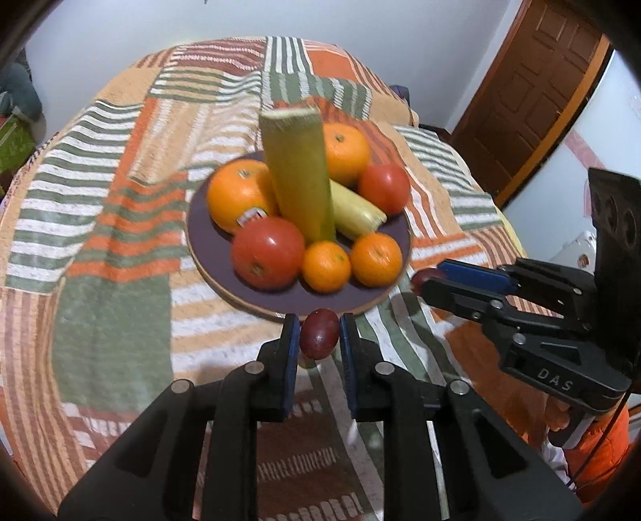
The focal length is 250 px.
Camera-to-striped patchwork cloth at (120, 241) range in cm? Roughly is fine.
16

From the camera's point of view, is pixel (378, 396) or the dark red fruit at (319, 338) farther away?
dark red fruit at (319, 338)

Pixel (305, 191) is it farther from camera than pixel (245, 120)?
no

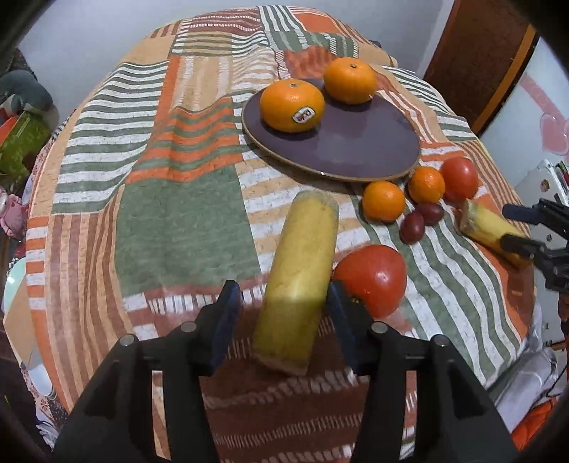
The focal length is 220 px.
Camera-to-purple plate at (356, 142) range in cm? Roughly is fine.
20

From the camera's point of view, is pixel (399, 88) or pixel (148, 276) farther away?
pixel (399, 88)

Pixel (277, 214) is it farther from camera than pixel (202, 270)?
yes

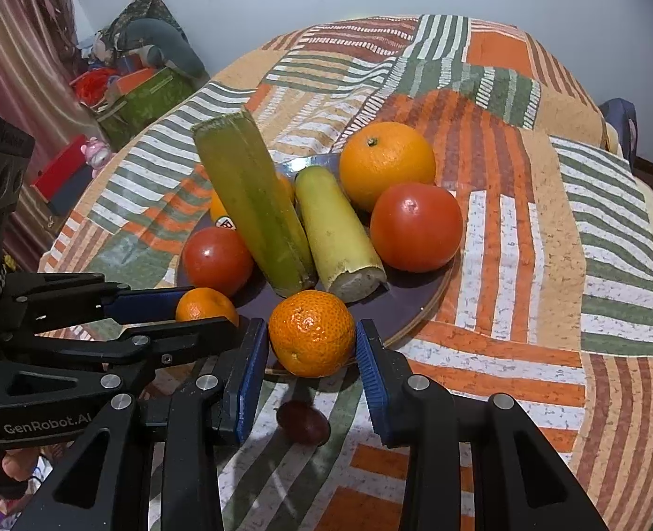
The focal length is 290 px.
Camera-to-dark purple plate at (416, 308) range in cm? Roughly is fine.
14

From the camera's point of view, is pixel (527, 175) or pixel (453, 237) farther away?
pixel (527, 175)

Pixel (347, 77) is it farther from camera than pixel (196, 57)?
no

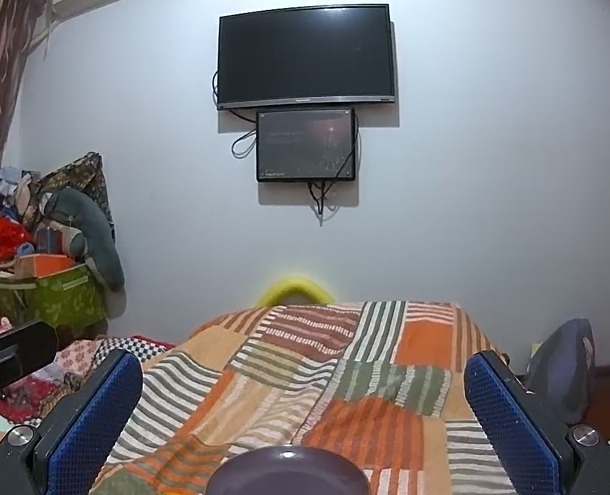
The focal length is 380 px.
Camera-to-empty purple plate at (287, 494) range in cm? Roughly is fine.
39

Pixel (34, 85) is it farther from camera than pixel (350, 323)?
yes

